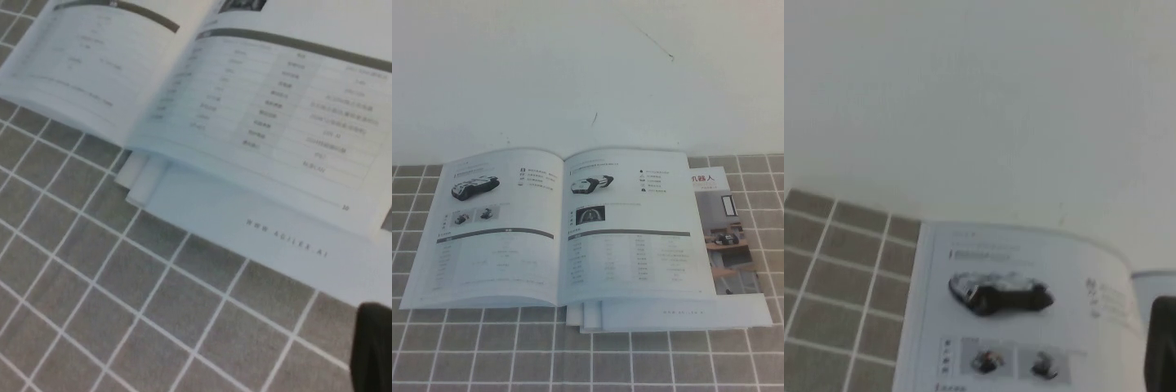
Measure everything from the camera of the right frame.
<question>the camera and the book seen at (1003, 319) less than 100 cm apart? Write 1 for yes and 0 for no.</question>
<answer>1</answer>
